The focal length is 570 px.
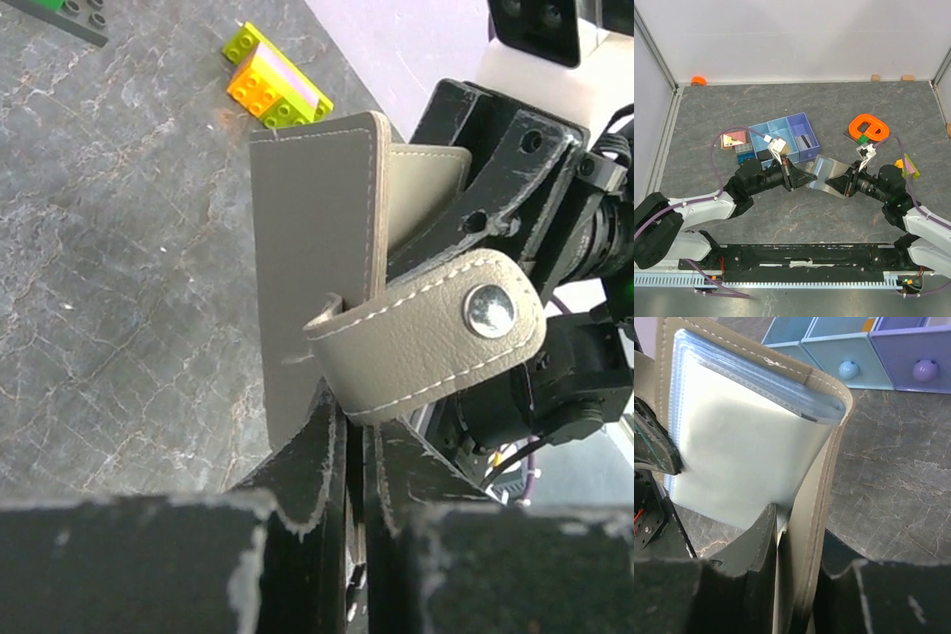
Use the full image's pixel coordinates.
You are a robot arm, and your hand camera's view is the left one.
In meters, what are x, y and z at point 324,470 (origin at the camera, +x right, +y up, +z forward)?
(0.001, -0.023, 0.086)

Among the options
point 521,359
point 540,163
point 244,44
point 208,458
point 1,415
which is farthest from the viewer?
point 244,44

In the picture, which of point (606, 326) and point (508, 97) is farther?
point (606, 326)

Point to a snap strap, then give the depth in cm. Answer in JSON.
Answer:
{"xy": [431, 337], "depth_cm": 10.0}

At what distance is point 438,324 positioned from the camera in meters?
0.10

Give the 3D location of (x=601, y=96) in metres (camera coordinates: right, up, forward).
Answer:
(0.104, 0.081, 0.200)

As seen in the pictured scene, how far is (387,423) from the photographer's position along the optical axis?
0.347ft

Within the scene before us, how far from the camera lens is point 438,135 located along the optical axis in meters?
0.21

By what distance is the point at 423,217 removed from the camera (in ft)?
0.66

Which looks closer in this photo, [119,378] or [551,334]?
[119,378]

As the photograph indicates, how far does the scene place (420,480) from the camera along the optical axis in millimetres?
81

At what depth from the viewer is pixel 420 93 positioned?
0.65 meters

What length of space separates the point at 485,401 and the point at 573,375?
0.08 m

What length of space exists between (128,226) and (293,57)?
30.1cm

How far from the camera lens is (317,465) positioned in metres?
0.09

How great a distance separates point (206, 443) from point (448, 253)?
7.23 inches

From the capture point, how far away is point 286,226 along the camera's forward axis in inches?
5.46

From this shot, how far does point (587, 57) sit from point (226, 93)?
12.13 inches
